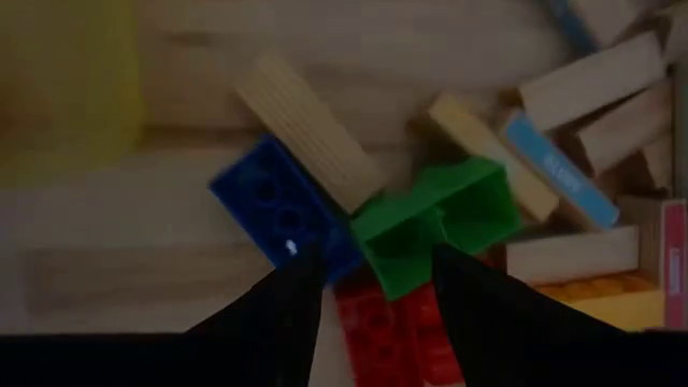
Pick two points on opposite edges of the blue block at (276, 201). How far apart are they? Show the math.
True size ≈ 6.6 cm
Edge pixels: (241, 159), (339, 277)
Apparent size = √((339 − 241)² + (277 − 159)²) = 153 px
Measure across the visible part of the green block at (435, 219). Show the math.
True size ≈ 6.5 cm
Edge pixels: (366, 258), (507, 180)
Apparent size = √((507 − 366)² + (258 − 180)²) = 161 px
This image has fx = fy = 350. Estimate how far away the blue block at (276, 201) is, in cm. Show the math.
Depth = focal length × true size / apparent size = 350 × 6.6 / 153 = 15.1 cm
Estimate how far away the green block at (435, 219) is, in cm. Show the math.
Depth = focal length × true size / apparent size = 350 × 6.5 / 161 = 14.1 cm
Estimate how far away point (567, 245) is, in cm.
17.6
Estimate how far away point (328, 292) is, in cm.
17.4
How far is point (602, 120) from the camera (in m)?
0.171
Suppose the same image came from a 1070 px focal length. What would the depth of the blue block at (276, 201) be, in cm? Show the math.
Depth = focal length × true size / apparent size = 1070 × 6.6 / 153 = 46.2 cm
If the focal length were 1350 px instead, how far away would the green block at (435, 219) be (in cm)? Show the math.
Depth = focal length × true size / apparent size = 1350 × 6.5 / 161 = 54.5 cm
